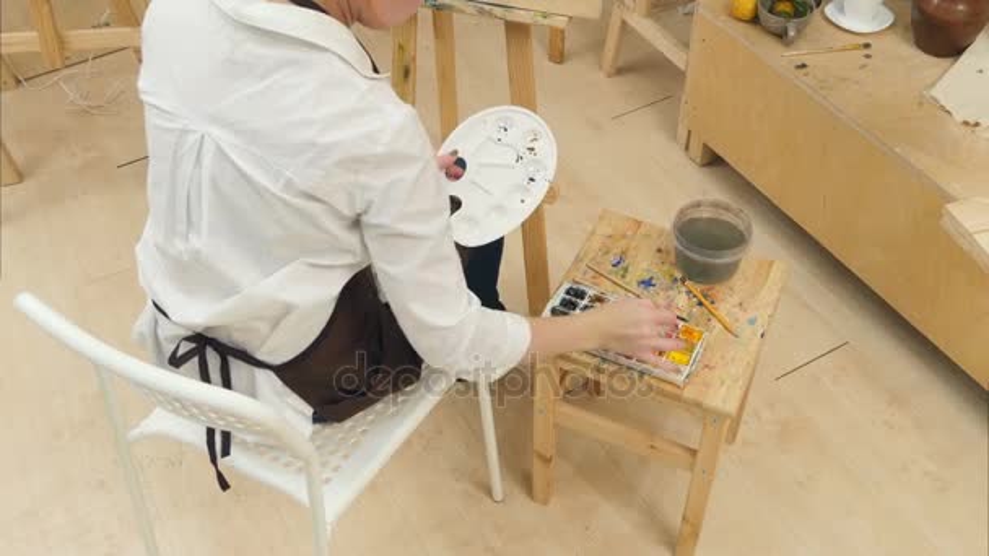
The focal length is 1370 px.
Estimate how far from the lens the dark trousers located at x=485, y=272 is. A rough figure will do.
=> 267 centimetres
What depth would a depth sensor at the camera report for the watercolor paint set located at x=599, y=298? A rough figure will do.
=> 245 centimetres
Distance of the paintbrush located at x=620, y=285 from the lens? A rough figure will do.
=> 247 centimetres
Along the viewing direction, how far away is the white oval palette located at x=500, y=171? A rough figure will do.
=> 251 centimetres
Camera distance of the small bowl located at x=711, y=239? A rough figure will do.
=> 247 centimetres
How far is point x=202, y=99 from where the picture was taken? A rough figure will do.
=> 190 centimetres
Camera-to-point x=368, y=309 range? A rough figure will do.
=> 222 centimetres
